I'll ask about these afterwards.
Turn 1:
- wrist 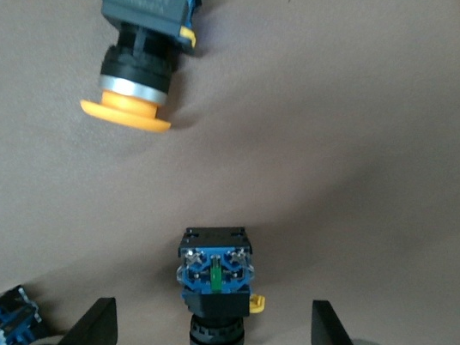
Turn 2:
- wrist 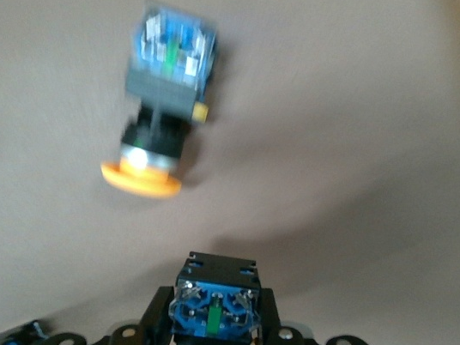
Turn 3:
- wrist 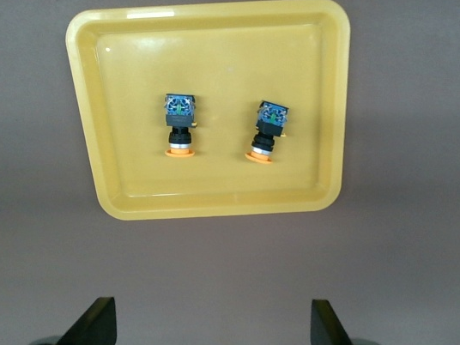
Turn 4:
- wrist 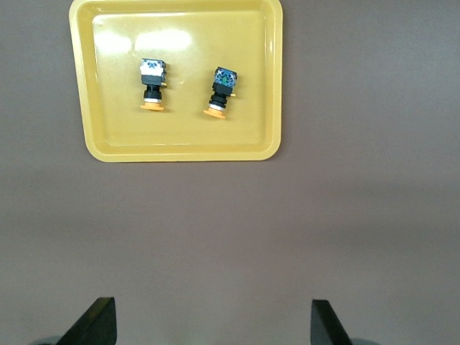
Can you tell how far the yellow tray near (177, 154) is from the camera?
About 22.8 inches
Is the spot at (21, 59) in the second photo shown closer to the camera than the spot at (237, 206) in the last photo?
Yes
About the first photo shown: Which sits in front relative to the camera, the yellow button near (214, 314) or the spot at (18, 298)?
The yellow button near (214, 314)
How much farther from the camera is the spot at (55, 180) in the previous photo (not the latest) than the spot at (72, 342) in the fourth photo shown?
14.4 inches
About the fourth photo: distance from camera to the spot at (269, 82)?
About 22.0 inches
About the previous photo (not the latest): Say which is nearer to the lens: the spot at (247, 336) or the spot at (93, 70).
The spot at (93, 70)
